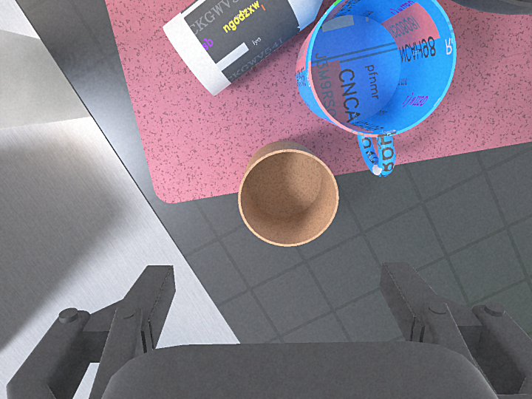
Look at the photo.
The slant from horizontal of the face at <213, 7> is 28°.
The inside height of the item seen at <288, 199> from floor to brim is 59 millimetres.
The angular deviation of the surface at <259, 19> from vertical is 70°.
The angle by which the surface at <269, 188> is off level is 0°.
